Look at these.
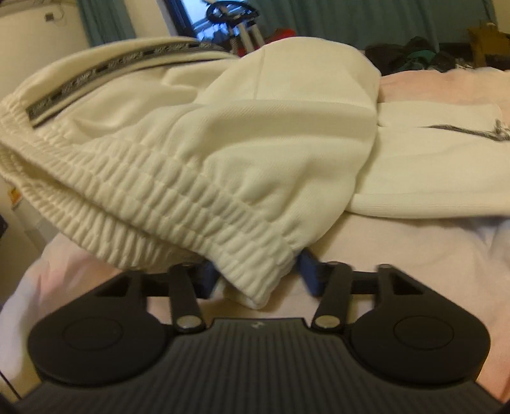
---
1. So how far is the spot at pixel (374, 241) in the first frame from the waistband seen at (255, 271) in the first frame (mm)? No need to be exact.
87
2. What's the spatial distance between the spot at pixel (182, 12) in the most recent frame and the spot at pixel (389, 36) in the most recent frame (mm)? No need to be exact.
1494
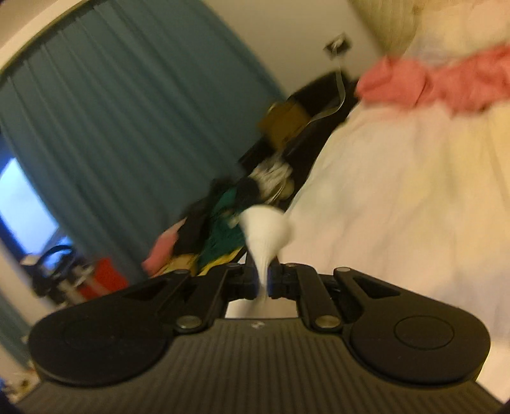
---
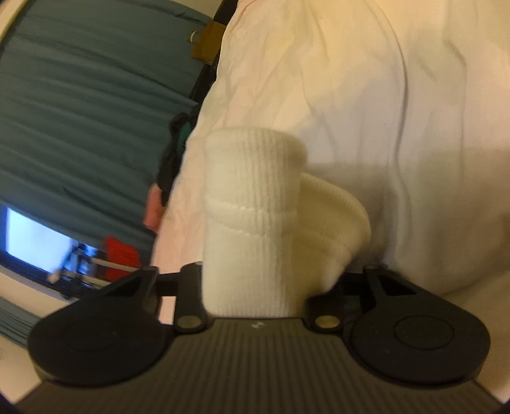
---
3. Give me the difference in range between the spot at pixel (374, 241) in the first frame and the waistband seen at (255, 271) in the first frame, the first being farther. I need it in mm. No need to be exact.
37
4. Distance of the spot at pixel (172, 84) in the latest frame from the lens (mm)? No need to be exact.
1308
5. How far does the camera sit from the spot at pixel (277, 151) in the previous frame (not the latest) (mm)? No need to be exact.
1402
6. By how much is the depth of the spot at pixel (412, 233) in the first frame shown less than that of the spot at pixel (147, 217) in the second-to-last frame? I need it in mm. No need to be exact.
1195
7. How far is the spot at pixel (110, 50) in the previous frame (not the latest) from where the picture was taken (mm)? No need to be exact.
1103
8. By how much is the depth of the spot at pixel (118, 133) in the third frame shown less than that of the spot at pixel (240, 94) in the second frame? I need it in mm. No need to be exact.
310
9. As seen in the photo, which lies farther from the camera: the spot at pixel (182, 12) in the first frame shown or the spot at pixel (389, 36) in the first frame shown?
spot at pixel (182, 12) in the first frame shown
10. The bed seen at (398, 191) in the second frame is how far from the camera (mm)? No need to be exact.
331
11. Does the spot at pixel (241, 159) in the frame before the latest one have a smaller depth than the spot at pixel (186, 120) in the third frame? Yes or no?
No
